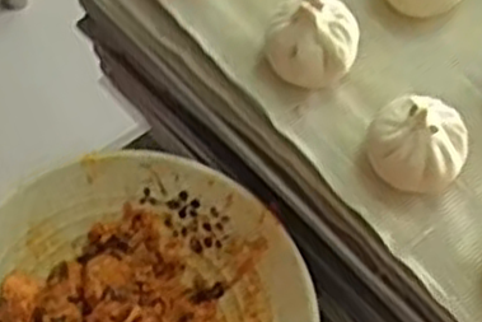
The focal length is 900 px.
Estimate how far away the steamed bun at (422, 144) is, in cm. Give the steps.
Edge pixels: (363, 144), (469, 144)
True size: about 6.0 cm
Size in the image = 469 - 363 = 106 px
Depth = focal length * true size / size in the image = 900 * 6.0 / 106 = 50.9 cm
